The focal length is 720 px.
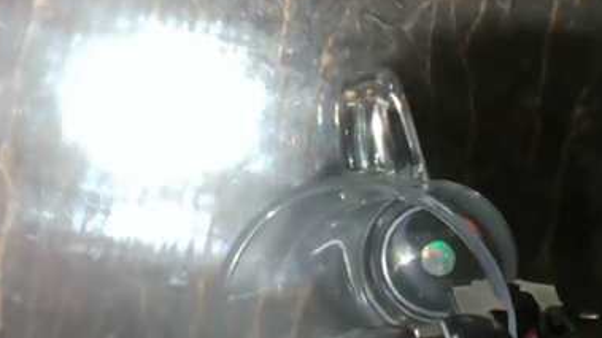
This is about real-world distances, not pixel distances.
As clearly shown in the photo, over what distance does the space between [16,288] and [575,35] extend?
328 millimetres

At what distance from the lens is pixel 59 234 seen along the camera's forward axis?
0.386 meters

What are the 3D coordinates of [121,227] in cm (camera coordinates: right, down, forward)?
(-9.2, 3.0, 38.7)

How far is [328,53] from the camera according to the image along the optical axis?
386 mm

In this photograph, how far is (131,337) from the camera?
0.392 meters

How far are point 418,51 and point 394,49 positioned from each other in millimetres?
13

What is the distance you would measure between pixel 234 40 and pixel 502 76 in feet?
0.488

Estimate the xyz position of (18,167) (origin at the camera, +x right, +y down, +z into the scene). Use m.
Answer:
(-0.142, -0.001, 0.383)

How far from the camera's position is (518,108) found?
394 mm

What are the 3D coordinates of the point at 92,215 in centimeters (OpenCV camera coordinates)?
(-10.6, 2.3, 38.6)

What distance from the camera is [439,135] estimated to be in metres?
0.392

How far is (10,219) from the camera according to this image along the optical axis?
38.4cm

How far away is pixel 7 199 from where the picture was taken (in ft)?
1.258

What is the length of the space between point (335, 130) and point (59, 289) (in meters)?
0.164

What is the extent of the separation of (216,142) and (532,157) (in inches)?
6.91

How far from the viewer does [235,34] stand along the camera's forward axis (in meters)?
0.383

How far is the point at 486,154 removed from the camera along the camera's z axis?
15.53 inches

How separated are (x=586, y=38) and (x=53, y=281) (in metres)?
0.316
